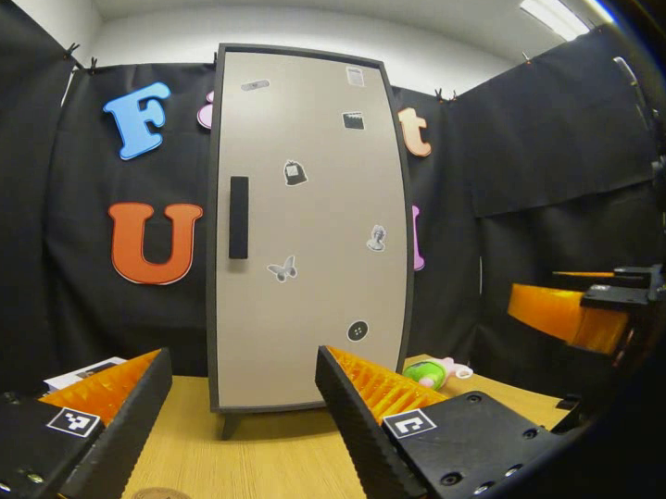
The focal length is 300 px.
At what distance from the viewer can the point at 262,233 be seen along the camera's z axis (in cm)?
46.9

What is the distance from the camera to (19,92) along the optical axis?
1.311ft

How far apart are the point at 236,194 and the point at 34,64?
1.056m

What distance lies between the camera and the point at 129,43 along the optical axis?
0.996 m

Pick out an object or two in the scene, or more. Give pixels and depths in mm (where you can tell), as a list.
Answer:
- booklet (85, 371)
- dark handle (239, 217): 452 mm
- wooden counter (265, 469)
- cabinet (312, 230): 500 mm

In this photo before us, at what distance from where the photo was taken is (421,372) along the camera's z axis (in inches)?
26.18

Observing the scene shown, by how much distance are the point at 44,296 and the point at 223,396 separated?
720 millimetres

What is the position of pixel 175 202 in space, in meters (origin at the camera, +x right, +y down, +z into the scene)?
(-0.487, -0.165, 0.818)

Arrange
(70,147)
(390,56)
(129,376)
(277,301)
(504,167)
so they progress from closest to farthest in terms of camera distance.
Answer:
(129,376) → (277,301) → (70,147) → (504,167) → (390,56)

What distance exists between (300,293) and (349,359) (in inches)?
13.51

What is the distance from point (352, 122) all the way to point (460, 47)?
6.507 feet

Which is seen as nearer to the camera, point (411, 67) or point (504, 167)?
point (504, 167)

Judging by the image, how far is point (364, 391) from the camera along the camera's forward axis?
0.117m

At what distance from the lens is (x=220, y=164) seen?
453mm

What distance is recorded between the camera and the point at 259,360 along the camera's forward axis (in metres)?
0.455

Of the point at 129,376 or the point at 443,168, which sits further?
the point at 443,168

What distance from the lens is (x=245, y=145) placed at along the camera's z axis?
1.540 feet

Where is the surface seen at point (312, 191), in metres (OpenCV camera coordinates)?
(-0.033, -0.114, 0.505)
